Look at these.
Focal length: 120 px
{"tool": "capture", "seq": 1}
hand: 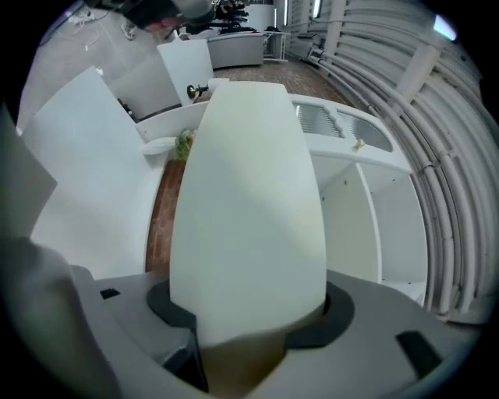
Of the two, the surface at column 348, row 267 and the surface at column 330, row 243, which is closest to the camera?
The surface at column 348, row 267.
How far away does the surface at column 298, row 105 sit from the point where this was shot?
304 millimetres.
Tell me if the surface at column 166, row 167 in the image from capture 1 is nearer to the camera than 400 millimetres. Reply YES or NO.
NO.
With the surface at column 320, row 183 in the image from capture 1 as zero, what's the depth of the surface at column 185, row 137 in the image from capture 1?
86 millimetres.
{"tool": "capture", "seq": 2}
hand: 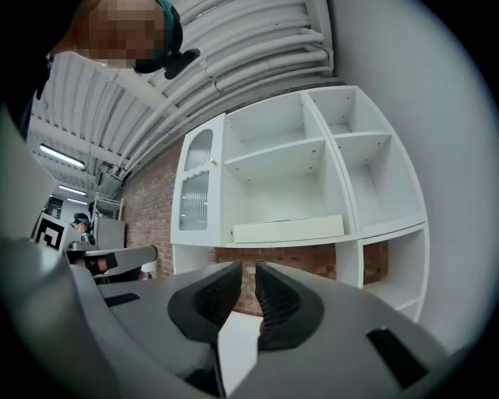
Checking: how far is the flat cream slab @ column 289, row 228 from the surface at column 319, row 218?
89 millimetres.
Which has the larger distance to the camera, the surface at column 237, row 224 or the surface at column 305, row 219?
The surface at column 237, row 224.
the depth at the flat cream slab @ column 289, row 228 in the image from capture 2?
316 millimetres.
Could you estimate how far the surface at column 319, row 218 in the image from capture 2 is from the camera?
293 millimetres.
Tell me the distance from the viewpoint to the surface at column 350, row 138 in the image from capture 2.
300 millimetres.
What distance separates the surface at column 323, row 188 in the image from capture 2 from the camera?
465 millimetres.
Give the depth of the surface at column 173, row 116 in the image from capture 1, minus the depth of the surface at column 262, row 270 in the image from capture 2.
298 millimetres.
